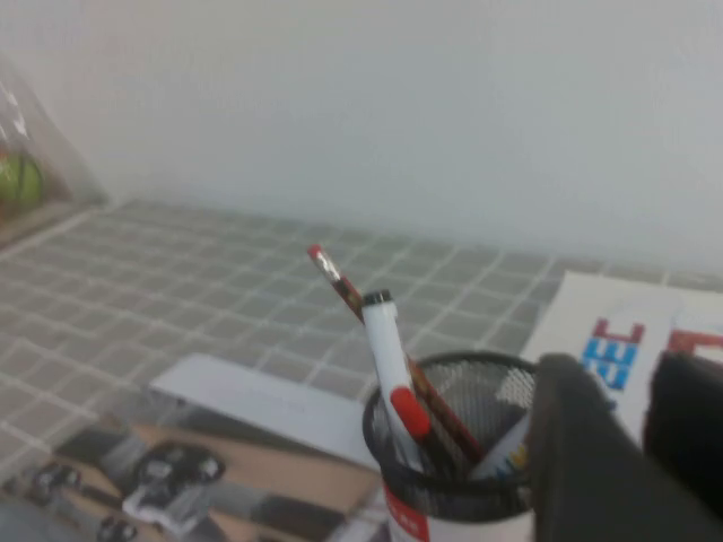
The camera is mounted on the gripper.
the spot at pixel column 111, row 28 depth estimate ... 0.823 m
distance from camera to the spot at pixel column 549, row 73 ... 0.562 m
viewer distance to the spot at pixel column 684, row 96 ... 0.516 m
depth reading for the spot at pixel column 132, row 332 ... 0.613 m
camera range to the spot at pixel column 334, row 182 ... 0.744 m
true distance the spot at pixel column 334, row 182 to the spot at pixel column 111, row 28 ... 0.341 m
the spot at pixel column 24, row 52 depth value ... 0.936 m
